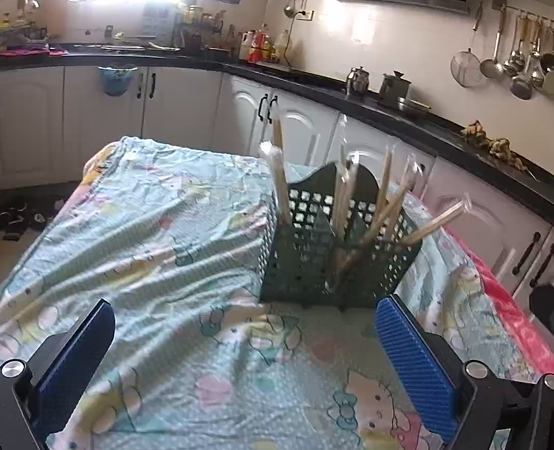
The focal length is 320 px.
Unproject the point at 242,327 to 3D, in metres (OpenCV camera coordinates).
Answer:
(-0.035, 0.107, 0.324)

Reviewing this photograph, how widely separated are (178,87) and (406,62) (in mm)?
1139

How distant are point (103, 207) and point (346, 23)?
67.01 inches

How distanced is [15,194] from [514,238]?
193.2 cm

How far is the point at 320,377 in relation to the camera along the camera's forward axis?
0.291 metres

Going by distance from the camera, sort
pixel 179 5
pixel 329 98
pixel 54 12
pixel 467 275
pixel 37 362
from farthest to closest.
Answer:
pixel 179 5 > pixel 54 12 > pixel 329 98 > pixel 467 275 > pixel 37 362

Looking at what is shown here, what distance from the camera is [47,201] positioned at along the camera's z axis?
1.261 m

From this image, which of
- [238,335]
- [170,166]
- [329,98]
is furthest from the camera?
[329,98]

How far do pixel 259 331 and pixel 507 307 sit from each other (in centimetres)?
46.9

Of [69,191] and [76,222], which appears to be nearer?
[76,222]

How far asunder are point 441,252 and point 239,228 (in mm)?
392

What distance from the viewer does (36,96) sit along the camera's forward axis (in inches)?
40.62

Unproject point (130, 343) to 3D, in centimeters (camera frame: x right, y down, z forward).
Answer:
(-13.3, 11.1, 26.2)

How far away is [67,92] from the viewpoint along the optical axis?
3.668 feet

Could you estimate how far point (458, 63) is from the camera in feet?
3.615

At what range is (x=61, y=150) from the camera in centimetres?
124.1

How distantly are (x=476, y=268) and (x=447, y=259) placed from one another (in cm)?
7.4

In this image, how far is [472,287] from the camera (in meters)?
0.490

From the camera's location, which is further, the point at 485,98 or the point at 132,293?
the point at 485,98

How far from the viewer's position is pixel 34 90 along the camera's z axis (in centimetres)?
101.3

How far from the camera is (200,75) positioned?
149.2 cm

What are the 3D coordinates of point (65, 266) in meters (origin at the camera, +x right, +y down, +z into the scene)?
(-0.240, 0.049, 0.309)

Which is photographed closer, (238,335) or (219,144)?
(238,335)
